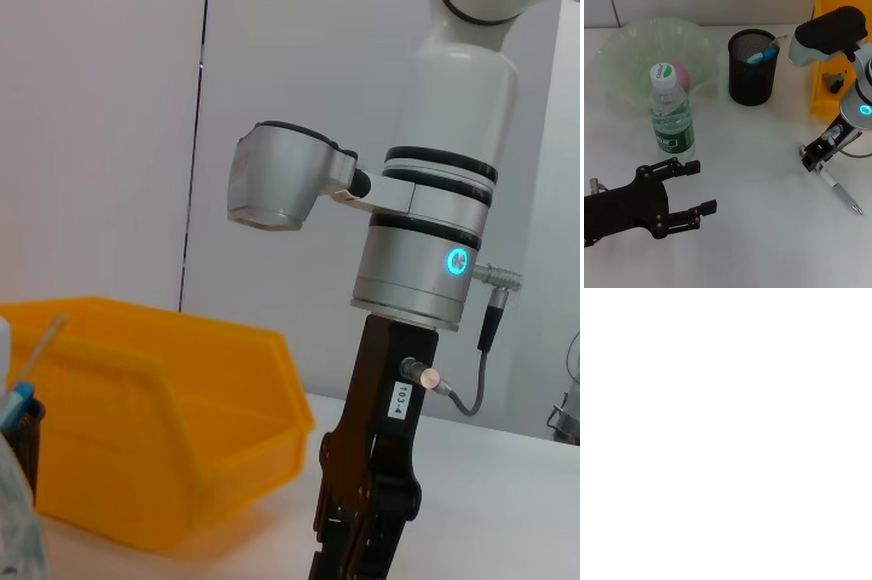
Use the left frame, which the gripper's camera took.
Checking the spot at pixel <49, 535> against the spot at pixel <117, 62>, the one with less depth is the spot at pixel <49, 535>.
Measured from the camera, the spot at pixel <566, 98> is 250.4 centimeters away.
In this photo, of the spot at pixel <145, 301> and the yellow bin at <158, 423>, the more distant one is the spot at pixel <145, 301>.
From the viewpoint of this photo, the spot at pixel <295, 108> is 85.4 centimeters away.
Measured from the camera, the closer of the spot at pixel <49, 106> and the spot at pixel <166, 471> is the spot at pixel <166, 471>.
